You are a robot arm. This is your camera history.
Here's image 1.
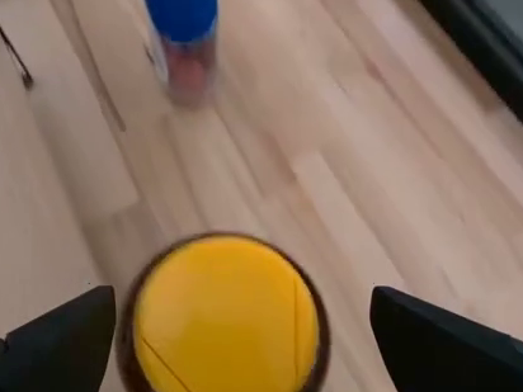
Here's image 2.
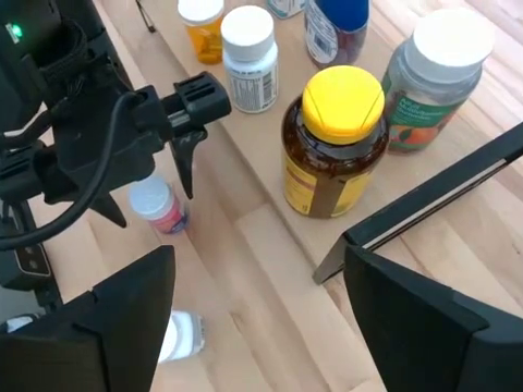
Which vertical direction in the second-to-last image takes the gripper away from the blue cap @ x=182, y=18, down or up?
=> down
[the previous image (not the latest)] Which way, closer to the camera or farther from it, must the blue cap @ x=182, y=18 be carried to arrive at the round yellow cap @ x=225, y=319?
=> closer
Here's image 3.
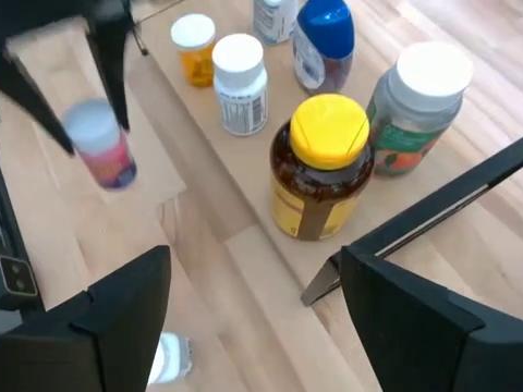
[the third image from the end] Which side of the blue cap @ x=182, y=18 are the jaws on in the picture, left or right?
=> right
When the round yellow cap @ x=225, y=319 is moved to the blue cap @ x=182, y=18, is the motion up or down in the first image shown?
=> up
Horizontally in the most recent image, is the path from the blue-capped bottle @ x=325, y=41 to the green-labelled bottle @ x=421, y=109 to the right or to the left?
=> right
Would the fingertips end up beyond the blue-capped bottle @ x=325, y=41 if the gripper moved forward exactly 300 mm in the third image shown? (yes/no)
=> yes
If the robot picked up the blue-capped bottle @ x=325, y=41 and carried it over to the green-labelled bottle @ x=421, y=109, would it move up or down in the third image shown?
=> down
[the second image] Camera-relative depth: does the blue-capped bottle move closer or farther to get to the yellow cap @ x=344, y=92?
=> closer
